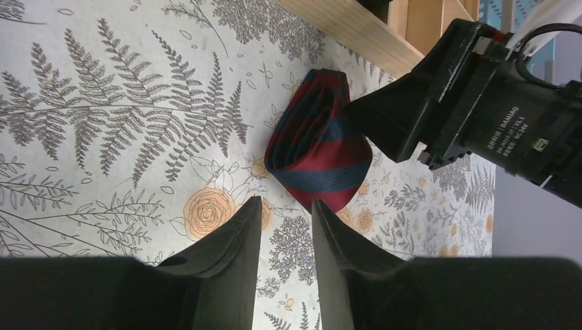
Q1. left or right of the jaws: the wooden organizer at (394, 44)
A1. Right

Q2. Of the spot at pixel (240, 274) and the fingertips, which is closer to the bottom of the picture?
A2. The spot at pixel (240, 274)

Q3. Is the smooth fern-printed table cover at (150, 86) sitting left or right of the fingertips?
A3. Left

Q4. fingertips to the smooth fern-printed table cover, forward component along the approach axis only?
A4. 3.2 inches

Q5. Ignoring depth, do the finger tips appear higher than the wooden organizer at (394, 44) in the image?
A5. No

